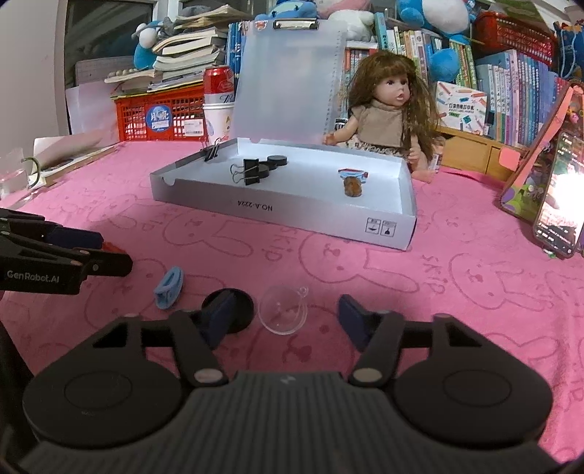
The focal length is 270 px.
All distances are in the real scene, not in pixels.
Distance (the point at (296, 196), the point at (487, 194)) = 38cm.
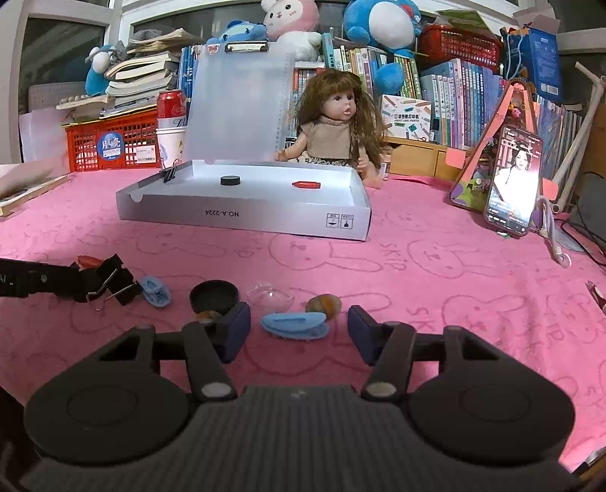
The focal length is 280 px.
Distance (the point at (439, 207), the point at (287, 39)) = 53cm.
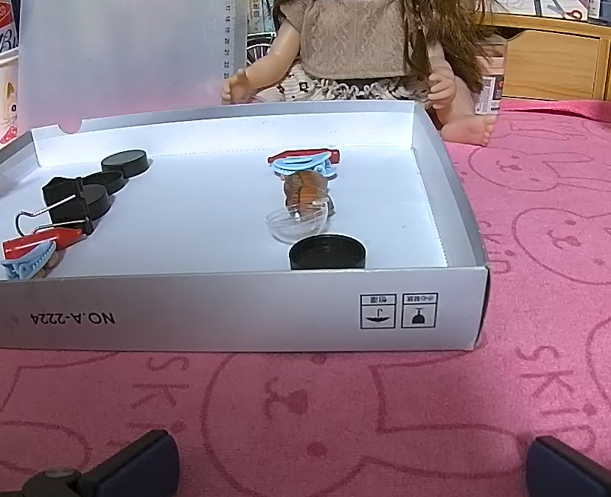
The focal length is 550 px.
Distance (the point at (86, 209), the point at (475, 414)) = 22cm.
